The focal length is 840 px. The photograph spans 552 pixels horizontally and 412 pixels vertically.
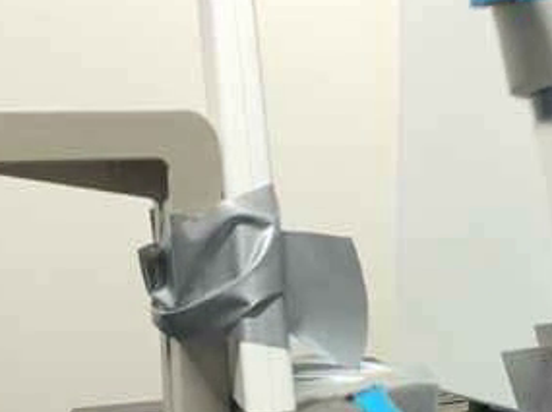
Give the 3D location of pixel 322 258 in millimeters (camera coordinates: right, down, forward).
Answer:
(17, 20, 315)

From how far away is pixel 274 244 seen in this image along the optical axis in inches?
13.18

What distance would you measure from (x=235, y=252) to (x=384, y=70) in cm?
95.3

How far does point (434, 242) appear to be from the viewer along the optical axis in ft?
2.24

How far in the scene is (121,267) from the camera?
1.13 metres

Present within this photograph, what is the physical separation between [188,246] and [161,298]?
1.07 inches

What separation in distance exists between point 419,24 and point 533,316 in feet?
0.86

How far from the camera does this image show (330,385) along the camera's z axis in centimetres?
36.0

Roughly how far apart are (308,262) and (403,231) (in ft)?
1.32

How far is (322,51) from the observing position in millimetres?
1223

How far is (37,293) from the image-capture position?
110.1cm

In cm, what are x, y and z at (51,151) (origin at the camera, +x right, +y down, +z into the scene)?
(-8.5, -2.0, 32.8)

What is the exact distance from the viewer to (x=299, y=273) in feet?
1.09

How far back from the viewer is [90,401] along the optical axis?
110.9 centimetres

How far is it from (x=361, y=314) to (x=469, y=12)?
41.9 cm

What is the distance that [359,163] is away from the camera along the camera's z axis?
122.6 centimetres

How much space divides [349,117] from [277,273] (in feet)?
3.00

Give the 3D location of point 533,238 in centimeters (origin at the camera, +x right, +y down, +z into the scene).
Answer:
(18.1, 2.4, 59.5)
